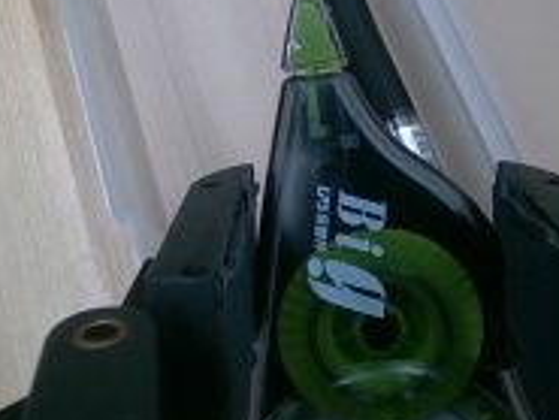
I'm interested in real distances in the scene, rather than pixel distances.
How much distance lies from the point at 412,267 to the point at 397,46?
7.8 cm

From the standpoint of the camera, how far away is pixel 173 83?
15.3cm

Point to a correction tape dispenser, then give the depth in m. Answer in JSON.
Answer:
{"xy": [367, 246], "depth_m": 0.089}

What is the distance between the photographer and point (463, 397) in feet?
0.284

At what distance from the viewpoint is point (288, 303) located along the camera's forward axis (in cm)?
8.9

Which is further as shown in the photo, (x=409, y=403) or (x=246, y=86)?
(x=246, y=86)

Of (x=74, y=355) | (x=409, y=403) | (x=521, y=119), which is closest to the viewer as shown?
(x=74, y=355)

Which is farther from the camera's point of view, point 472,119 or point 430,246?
point 472,119

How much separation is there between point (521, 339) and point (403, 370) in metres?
0.016

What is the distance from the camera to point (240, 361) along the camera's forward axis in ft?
0.267

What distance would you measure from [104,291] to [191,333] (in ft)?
0.240

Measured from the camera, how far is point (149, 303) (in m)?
0.073

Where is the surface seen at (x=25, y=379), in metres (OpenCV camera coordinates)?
(-0.051, 0.034, 0.138)

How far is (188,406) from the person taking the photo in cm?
7.5

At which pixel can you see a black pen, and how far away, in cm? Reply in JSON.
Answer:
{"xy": [367, 58], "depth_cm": 12.3}

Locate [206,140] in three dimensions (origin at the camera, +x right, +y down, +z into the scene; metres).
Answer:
(-0.016, -0.016, 0.148)

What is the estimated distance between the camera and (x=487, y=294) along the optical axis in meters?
0.091

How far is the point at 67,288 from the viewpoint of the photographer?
14.2 centimetres
